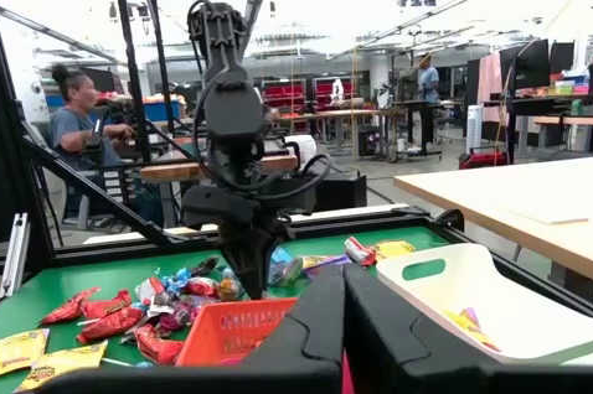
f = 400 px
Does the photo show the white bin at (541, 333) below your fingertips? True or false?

True.

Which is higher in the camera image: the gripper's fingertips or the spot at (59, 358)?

The gripper's fingertips.

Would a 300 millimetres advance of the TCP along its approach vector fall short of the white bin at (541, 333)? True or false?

False.

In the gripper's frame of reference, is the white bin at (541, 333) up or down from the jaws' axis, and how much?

174 millimetres down.

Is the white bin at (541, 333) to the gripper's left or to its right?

right

